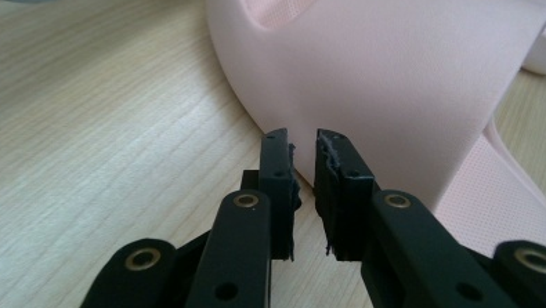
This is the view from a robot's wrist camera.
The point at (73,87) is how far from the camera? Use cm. Depth: 12 cm.
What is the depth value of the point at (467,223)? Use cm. It's about 17 cm away.
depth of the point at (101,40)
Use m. Depth: 0.13 m.
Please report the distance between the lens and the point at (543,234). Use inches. 8 in from the camera.
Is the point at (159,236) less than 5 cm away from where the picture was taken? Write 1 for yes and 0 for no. 0
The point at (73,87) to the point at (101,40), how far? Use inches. Best guess: 1 in.
